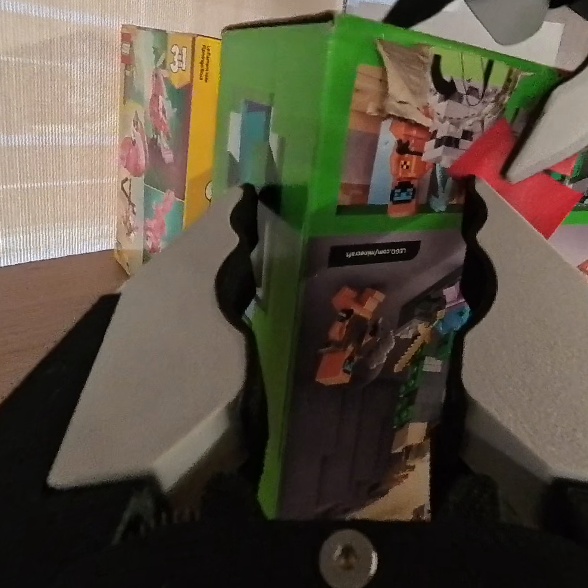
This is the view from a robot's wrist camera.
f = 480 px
Between the spot at [120, 37] and the spot at [505, 147], the nearer to the camera turns out to be the spot at [505, 147].
Between the spot at [387, 74] and the spot at [175, 350], the nearer to the camera turns out to be the spot at [175, 350].
Between the spot at [566, 325] and the spot at [369, 124], the nearer to the camera turns out to be the spot at [566, 325].
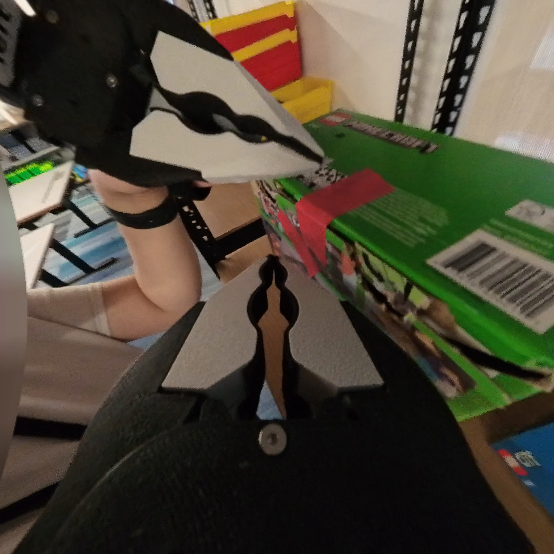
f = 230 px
Between the spot at [269, 367] and the green box at [449, 185], the nearer to the camera turns out to be the green box at [449, 185].
Between the red tape at [338, 194] and the spot at [434, 236], the nearer to the camera turns out to be the spot at [434, 236].
Between the spot at [84, 242] and the spot at [132, 199], the nearer to the camera turns out to be the spot at [132, 199].
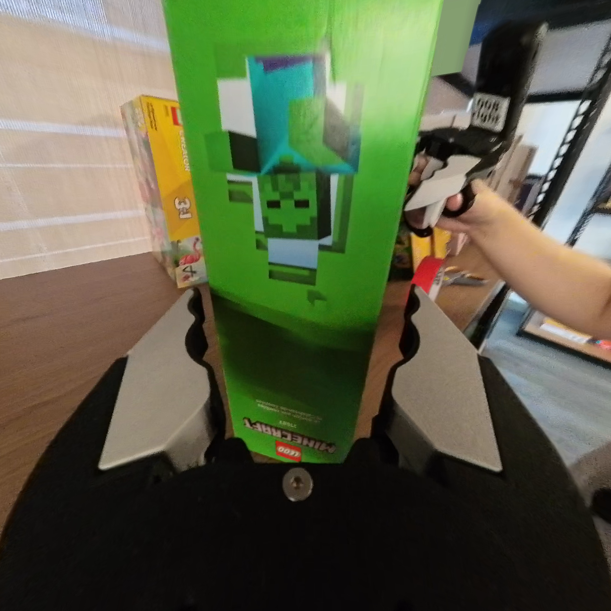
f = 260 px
Between the green box at [297, 231] and the spot at [445, 429], the nearer to the camera turns out to be the spot at [445, 429].
Between the spot at [138, 345] and the yellow box at [165, 185], the nearer to the camera turns out to be the spot at [138, 345].
Between the spot at [341, 261] and the brown shelf board at [82, 330], the nearer to the camera turns out to be the spot at [341, 261].
